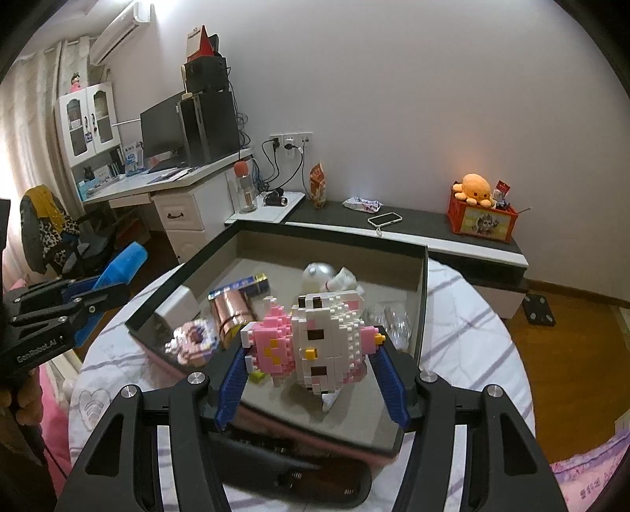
(1) Of pixel (226,203) and pixel (450,332), which one is farther from the camera? Reply in plain English.
Solution: Between pixel (450,332) and pixel (226,203), the one lying at greater depth is pixel (226,203).
(2) What's the range from the camera to pixel (364,152), in mm? Reply in plain English.
Solution: Pixel (364,152) has a depth from the camera of 1088 millimetres.
(3) Camera distance of the copper cylinder @ (232,315), in mm? Reply in plain English.
Solution: The copper cylinder @ (232,315) appears at a camera distance of 219 millimetres.
(4) Along the viewing direction, how far away is pixel (382,274), in mm? Reply in plain English.
Solution: The range from the camera to pixel (382,274) is 299 millimetres.
(5) Checking: how far is pixel (455,137) from my camera right now, in mm? Reply in plain English.
Solution: Pixel (455,137) appears at a camera distance of 878 millimetres.
(6) i need the depth for pixel (314,115)
I need it in mm. Reply in plain English.
Solution: The z-distance from the camera to pixel (314,115) is 1039 millimetres.
